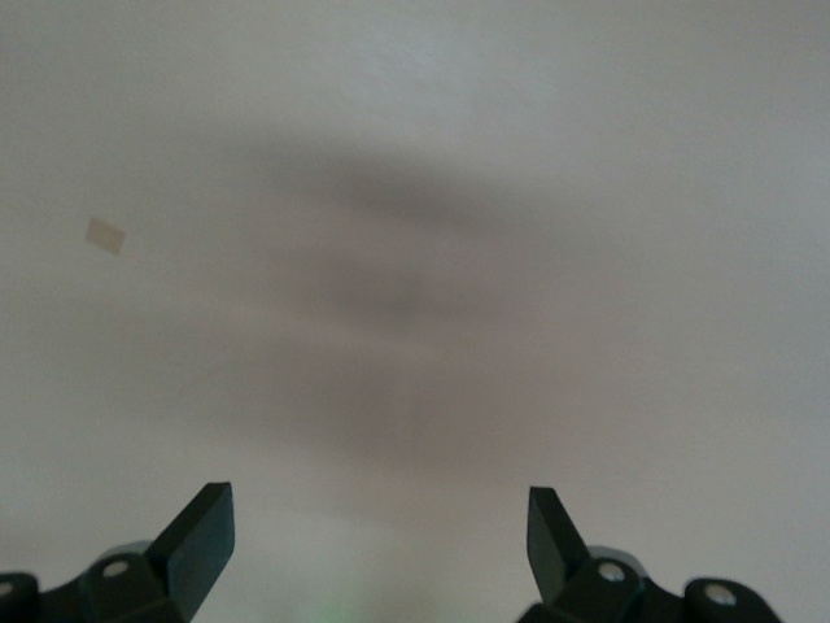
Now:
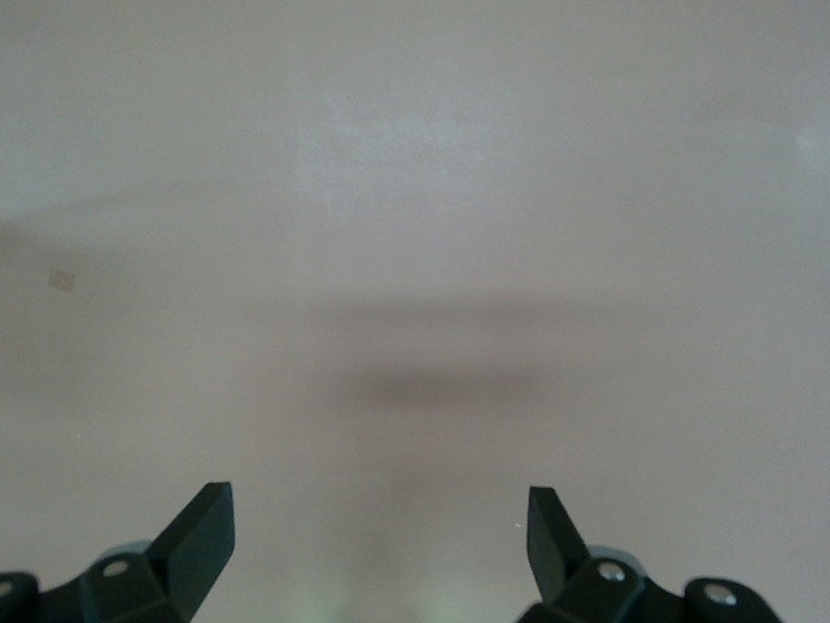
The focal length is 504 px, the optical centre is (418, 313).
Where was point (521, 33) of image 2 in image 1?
[810, 64]
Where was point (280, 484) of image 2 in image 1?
[335, 513]
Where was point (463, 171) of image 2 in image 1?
[665, 223]
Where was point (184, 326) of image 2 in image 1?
[263, 326]
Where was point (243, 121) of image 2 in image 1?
[410, 85]
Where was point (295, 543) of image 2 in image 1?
[334, 569]
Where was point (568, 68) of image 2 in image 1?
out of view
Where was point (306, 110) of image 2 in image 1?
[499, 94]
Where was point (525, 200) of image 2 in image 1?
[722, 273]
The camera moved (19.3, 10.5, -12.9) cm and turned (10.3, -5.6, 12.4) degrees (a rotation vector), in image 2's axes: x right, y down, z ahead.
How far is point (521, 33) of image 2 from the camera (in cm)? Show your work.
Match in image 1: (810, 64)
Lens distortion: small
Without the rotation = (810, 64) rotated by (-10.3, 5.6, -12.4) degrees = (802, 74)
Shift in x = 802 - 521 = 281 px
Pixels from centre = 802 - 418 = 384 px
Depth = (focal length × move right - pixels from centre × move ahead) / shift = (504 × 19.3 - 384 × (-12.9)) / 281 = (9727.2 - (-4953.6)) / 281 = 14680.8 / 281 = 52.2 cm
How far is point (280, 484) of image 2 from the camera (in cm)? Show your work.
Match in image 1: (335, 513)
Lens distortion: small
Without the rotation = (335, 513) rotated by (-10.3, 5.6, -12.4) degrees = (438, 634)
Shift in x = 438 - 280 = 158 px
Pixels from centre = 438 - 418 = 20 px
Depth = (focal length × move right - pixels from centre × move ahead) / shift = (504 × 19.3 - 20 × (-12.9)) / 158 = (9727.2 - (-258)) / 158 = 9985.2 / 158 = 63.2 cm
